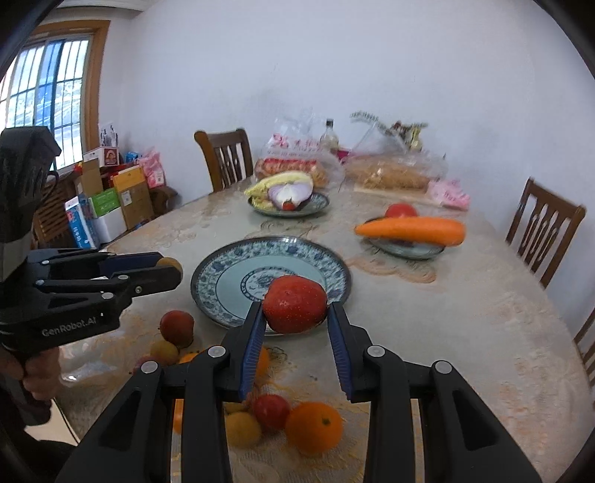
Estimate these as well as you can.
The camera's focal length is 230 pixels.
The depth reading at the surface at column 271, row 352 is 7.1 inches.
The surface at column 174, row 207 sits 65.5 inches from the camera.
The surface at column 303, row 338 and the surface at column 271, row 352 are 1.3 inches apart.
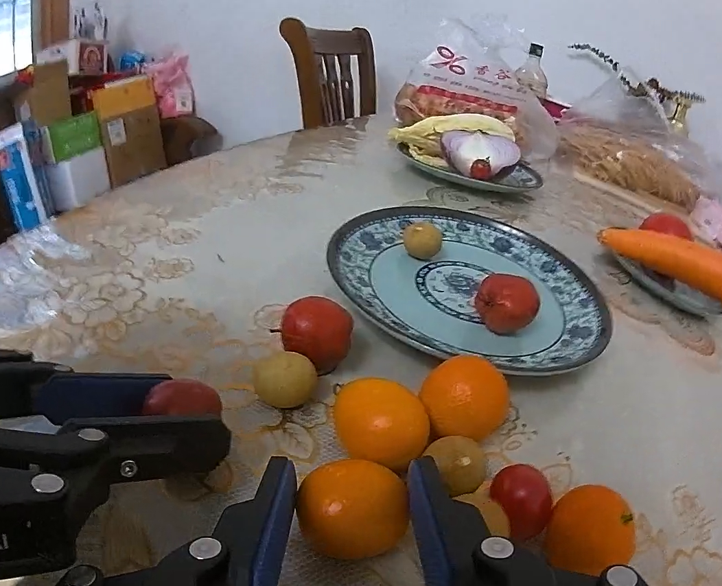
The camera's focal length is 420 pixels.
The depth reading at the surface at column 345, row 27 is 48.1 inches.
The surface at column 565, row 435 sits 6.7 inches from the camera.
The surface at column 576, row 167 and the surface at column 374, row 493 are 27.4 inches apart.
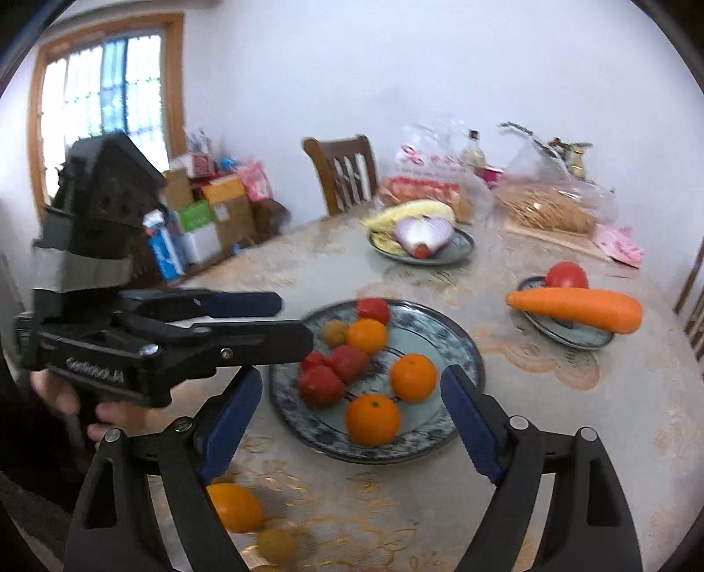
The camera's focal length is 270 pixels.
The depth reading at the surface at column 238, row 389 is 3.7 inches.
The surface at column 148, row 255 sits 55.8 inches from the camera.
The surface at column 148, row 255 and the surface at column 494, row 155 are 80.4 inches apart.
